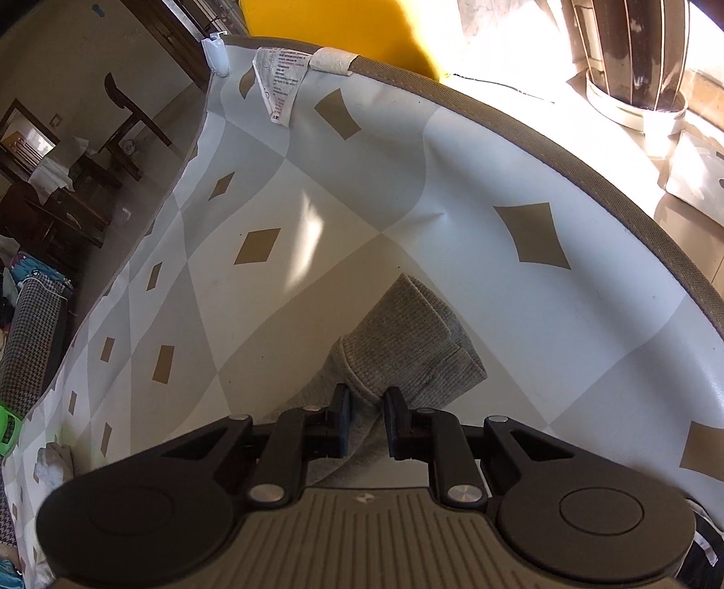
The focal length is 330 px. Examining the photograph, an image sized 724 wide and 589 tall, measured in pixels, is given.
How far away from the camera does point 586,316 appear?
0.177m

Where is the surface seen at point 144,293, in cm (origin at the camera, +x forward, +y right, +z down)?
(45.0, -34.6, -3.2)

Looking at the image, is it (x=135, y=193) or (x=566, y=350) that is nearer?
(x=566, y=350)

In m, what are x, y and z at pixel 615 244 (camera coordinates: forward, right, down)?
(0.143, 0.137, -0.038)

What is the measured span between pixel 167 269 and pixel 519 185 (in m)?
0.447

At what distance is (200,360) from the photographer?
282 mm

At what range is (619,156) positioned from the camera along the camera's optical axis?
0.479 m

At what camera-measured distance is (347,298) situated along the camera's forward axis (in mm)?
238

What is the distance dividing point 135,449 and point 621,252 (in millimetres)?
451

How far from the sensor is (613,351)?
0.165 m

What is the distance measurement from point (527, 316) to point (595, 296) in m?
0.050

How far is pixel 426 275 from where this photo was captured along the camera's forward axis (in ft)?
0.760

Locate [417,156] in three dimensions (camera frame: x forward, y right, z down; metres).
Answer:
(0.226, 0.040, -0.116)

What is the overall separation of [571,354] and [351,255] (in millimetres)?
176

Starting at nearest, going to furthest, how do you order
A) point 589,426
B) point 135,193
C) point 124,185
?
point 589,426 < point 135,193 < point 124,185

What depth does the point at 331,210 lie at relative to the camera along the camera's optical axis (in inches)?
11.82

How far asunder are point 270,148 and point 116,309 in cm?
41.6

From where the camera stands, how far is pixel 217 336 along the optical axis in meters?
0.280

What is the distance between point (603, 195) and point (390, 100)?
162mm

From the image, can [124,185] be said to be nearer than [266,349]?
No

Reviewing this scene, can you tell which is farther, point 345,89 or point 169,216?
point 169,216

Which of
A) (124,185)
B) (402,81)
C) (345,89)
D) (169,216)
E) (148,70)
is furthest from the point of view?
(148,70)

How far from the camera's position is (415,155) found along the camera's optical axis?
0.749 ft
